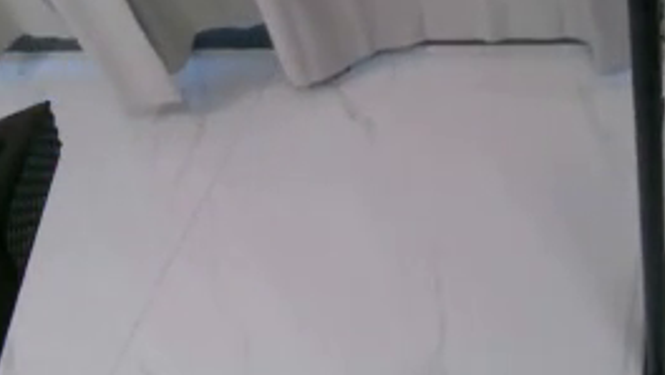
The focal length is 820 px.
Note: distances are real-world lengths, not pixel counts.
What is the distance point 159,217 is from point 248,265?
24.3cm

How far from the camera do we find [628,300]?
1.231 m

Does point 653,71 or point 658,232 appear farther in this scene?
point 658,232

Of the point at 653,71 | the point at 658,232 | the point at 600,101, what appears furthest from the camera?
the point at 600,101

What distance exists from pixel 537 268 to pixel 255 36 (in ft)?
2.917

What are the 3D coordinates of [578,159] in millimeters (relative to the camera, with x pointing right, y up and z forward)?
(425, 48, 1441)

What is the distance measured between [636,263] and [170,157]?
0.931 meters

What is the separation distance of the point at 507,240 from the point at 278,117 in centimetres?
57.6

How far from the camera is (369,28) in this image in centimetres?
171.8

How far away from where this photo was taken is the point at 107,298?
1.511m

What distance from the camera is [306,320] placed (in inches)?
53.72

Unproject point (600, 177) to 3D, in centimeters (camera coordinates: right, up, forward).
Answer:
(45.2, 1.7, 140.4)

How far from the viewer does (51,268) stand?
62.53 inches

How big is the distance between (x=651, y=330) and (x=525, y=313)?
0.269m

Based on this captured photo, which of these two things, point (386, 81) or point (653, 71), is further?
point (386, 81)

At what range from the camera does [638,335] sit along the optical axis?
3.933 ft

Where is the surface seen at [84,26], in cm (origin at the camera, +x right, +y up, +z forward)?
(-48.5, 31.5, 157.5)

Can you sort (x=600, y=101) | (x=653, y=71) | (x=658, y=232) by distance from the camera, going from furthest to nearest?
1. (x=600, y=101)
2. (x=658, y=232)
3. (x=653, y=71)

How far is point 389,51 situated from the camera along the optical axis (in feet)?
5.730

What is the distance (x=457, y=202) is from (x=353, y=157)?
237 mm

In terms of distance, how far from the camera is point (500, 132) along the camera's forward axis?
1521 millimetres

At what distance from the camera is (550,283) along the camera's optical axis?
50.87 inches
